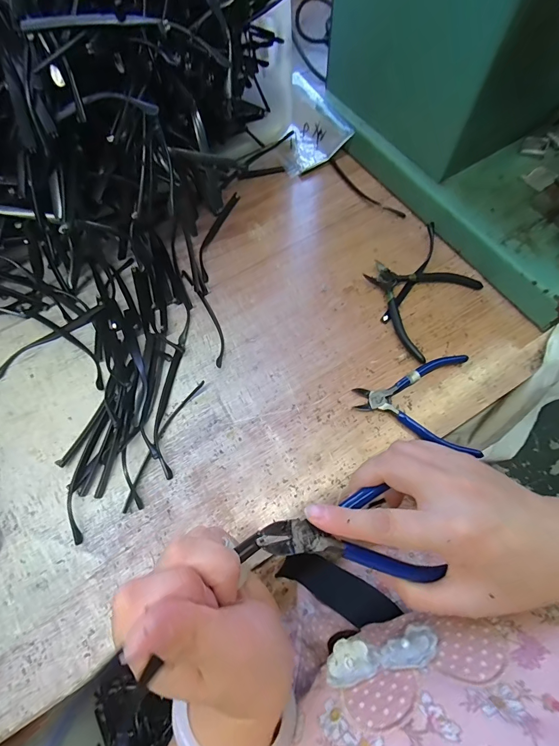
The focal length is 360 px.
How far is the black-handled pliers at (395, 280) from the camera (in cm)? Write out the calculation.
Edge pixels: (479, 280), (417, 362)
Real size across the view ≈ 11.3 cm
Apparent size = √((479 − 417)² + (362 − 280)²) = 103 px
Depth = focal length × real size / apparent size = 360 × 11.3 / 103 = 39.5 cm
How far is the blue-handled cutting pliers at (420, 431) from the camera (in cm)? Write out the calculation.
Edge pixels: (353, 389), (483, 456)
Real size across the view ≈ 14.5 cm
Apparent size = √((483 − 353)² + (456 − 389)²) = 146 px
Depth = focal length × real size / apparent size = 360 × 14.5 / 146 = 35.8 cm
